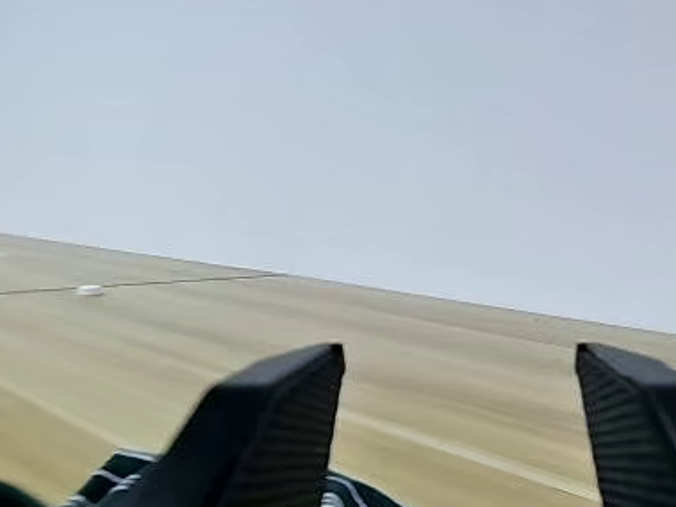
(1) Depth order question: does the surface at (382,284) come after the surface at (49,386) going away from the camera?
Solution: Yes
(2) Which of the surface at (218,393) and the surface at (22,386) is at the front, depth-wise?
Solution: The surface at (218,393)
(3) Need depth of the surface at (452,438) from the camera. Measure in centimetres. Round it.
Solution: About 32 cm
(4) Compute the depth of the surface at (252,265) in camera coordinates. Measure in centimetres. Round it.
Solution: About 89 cm
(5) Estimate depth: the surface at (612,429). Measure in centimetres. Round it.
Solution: About 8 cm
